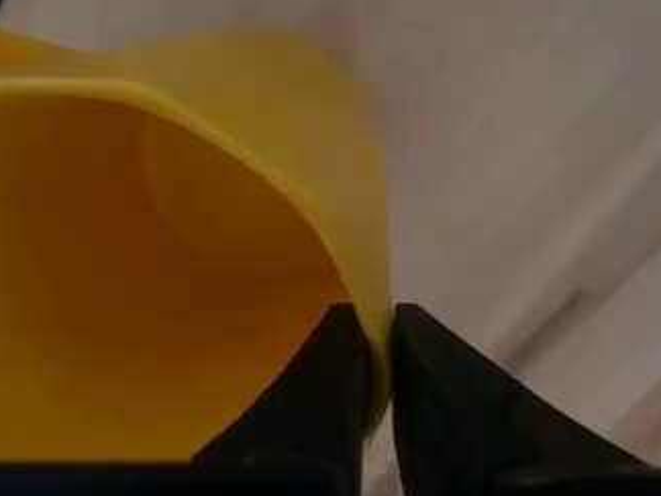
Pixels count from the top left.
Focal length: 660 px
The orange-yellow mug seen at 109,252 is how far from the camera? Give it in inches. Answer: Looks like 6.3 inches.
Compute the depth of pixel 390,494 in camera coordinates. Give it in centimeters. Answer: Maybe 30.8 centimeters.
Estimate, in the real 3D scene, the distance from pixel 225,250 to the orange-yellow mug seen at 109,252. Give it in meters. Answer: ~0.032 meters
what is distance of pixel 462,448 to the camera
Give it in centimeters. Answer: Somewhere near 6.8 centimeters.
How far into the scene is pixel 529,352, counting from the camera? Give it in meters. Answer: Around 0.273 meters.
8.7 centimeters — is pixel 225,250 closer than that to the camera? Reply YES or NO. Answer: NO
